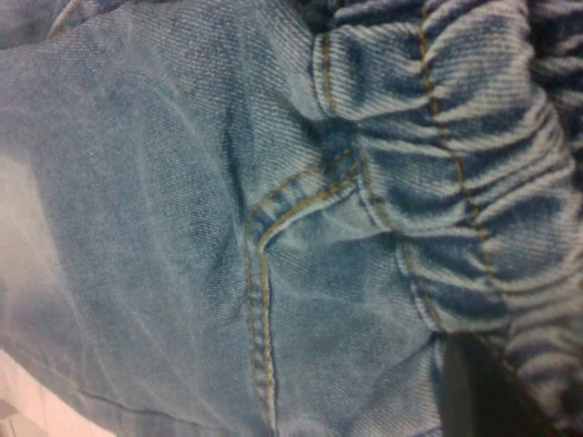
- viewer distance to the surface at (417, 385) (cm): 13
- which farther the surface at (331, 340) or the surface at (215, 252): surface at (215, 252)
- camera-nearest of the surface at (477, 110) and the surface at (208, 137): surface at (477, 110)
